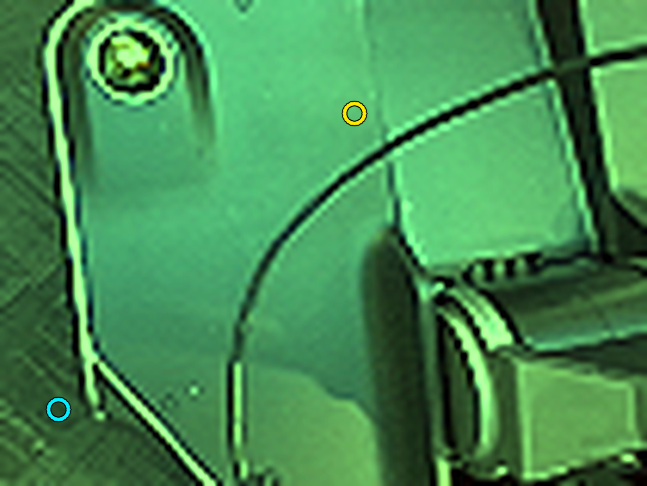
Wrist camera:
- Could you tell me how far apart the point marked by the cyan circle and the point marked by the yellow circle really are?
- 514 millimetres
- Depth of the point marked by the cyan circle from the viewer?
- 660 millimetres
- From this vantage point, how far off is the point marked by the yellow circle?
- 407 millimetres
